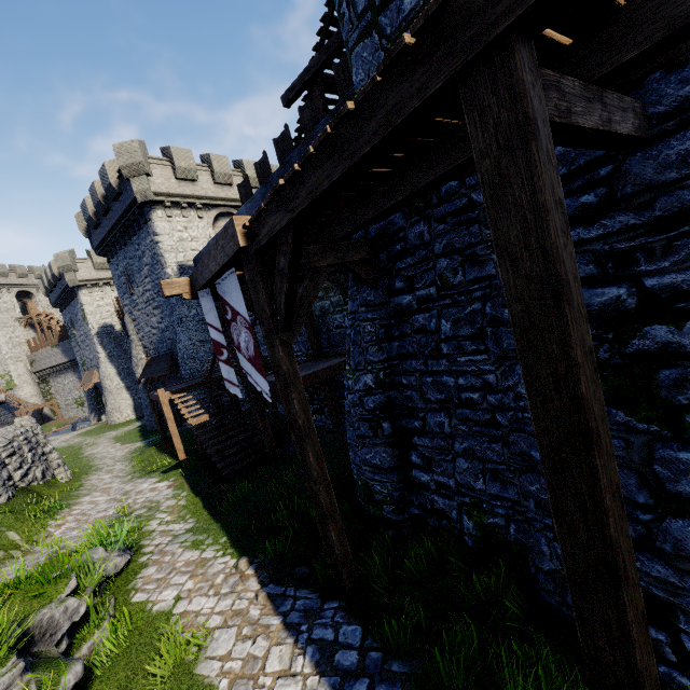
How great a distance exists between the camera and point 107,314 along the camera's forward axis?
1378 inches

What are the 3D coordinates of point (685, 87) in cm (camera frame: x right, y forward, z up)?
(289, 294, 219)

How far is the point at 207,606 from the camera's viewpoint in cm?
587

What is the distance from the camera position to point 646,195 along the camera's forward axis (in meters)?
3.21

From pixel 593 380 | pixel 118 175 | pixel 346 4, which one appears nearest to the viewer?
pixel 593 380

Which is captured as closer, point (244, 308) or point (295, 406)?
point (295, 406)

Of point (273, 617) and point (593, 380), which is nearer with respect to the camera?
point (593, 380)

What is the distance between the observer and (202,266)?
6781 mm

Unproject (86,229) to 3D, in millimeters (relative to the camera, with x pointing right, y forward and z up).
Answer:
(-19401, 25922, 8708)

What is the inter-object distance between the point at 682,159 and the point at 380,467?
5.73m

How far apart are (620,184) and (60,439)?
1745 inches

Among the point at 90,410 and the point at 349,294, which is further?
the point at 90,410

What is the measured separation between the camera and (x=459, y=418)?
5.24 m

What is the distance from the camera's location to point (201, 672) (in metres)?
4.73

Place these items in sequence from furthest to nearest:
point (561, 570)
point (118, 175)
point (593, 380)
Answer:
point (118, 175) > point (561, 570) > point (593, 380)

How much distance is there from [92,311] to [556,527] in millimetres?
41589

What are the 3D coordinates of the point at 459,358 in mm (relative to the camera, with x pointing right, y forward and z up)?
(1725, 5184, -202)

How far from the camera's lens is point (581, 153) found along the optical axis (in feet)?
11.8

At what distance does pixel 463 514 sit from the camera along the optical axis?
537 centimetres

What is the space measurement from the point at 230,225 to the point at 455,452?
4.80 meters

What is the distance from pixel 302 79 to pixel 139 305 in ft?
63.8

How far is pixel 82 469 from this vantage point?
1842 centimetres

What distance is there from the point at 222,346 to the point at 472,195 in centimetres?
586
